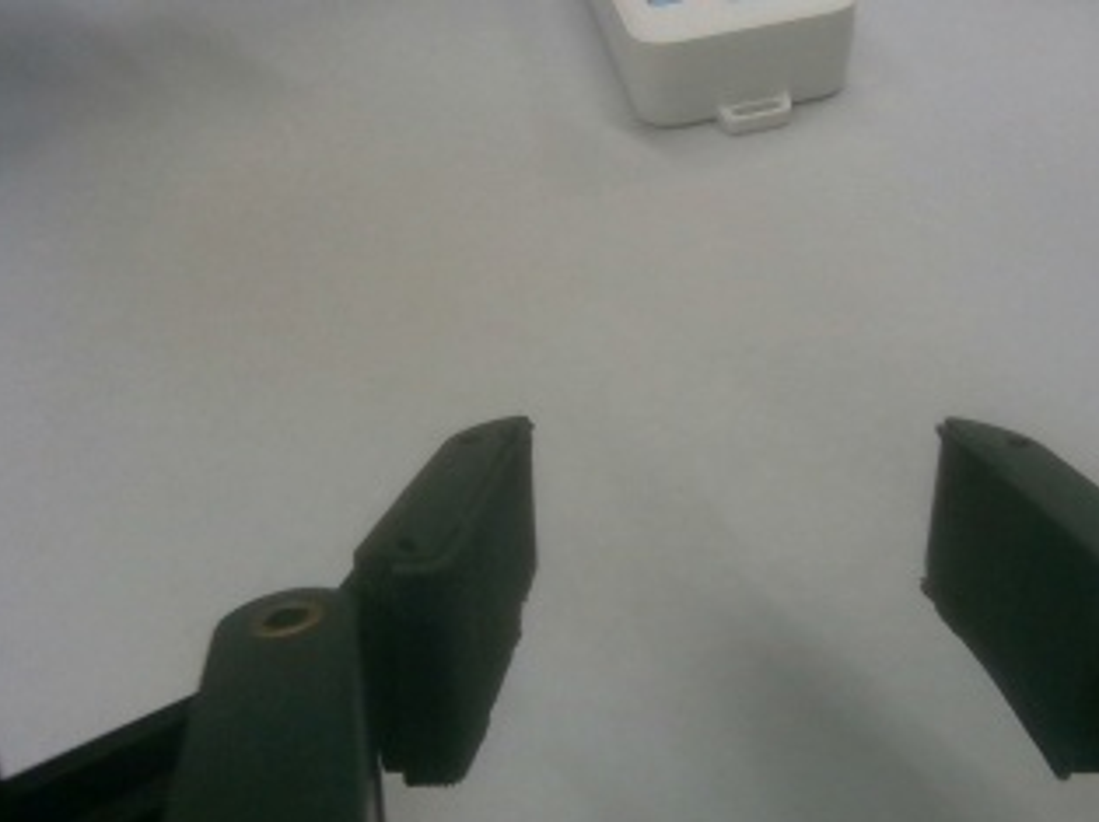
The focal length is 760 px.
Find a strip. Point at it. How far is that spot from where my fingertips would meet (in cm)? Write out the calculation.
Where the fingertips would meet: pixel (727, 463), depth ≈ 11.2 cm
Strip: pixel (726, 54), depth ≈ 21.8 cm
Forward = object depth - fingertip depth = 21.8 - 11.2 = 10.6 cm
Right of the fingertips ≈ 0.8 cm
Down from the fingertips ≈ -11.2 cm
Straight-line distance = √(forward² + right² + down²) = √(10.6² + 0.8² + (-11.2)²) = 15.4 cm
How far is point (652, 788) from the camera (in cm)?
12.3
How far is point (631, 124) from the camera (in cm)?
23.4
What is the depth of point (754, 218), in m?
0.205
